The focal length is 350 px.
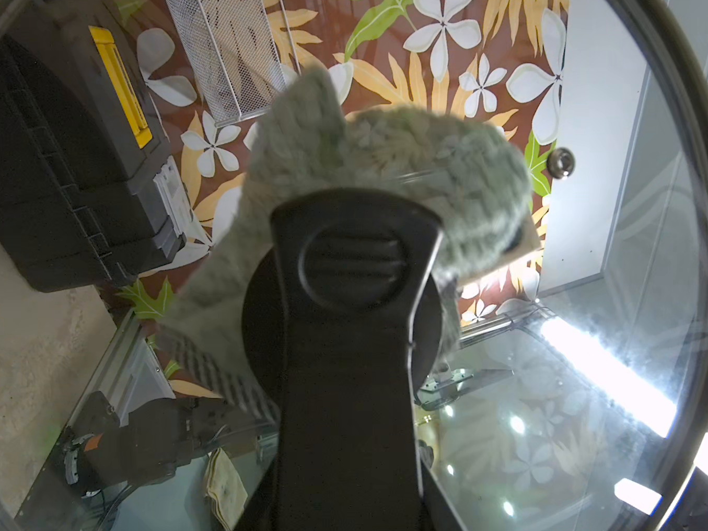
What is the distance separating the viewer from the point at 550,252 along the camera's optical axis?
0.910 metres

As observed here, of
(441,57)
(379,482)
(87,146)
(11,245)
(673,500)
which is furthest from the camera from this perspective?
(441,57)

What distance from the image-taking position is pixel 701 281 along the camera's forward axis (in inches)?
5.23

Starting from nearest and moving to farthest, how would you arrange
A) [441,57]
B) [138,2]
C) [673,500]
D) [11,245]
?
[673,500], [11,245], [138,2], [441,57]

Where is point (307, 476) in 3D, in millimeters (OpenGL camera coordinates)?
(-9, -40, -70)

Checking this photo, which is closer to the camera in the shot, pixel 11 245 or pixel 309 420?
pixel 309 420

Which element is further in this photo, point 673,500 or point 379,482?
point 673,500

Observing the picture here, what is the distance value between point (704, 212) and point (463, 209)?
9.7 cm

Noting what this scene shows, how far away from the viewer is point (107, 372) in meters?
0.552

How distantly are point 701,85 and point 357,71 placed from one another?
577 mm

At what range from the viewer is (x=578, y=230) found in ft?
3.016

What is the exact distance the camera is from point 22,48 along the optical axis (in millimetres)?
343

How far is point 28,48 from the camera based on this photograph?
1.131ft

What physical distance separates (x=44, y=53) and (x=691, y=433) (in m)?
0.548

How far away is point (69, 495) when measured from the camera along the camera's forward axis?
40.8cm

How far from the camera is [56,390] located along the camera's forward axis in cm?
44.0

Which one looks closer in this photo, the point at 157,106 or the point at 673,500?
the point at 673,500

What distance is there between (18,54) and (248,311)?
43.9 centimetres

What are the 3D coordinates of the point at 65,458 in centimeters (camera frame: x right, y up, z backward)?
(-35.1, -22.0, -41.8)

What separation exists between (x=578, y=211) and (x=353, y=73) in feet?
2.150

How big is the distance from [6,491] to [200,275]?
1.388 feet

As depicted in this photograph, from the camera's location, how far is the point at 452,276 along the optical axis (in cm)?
11.9

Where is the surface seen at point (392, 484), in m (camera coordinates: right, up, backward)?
(0.008, -0.042, -0.071)
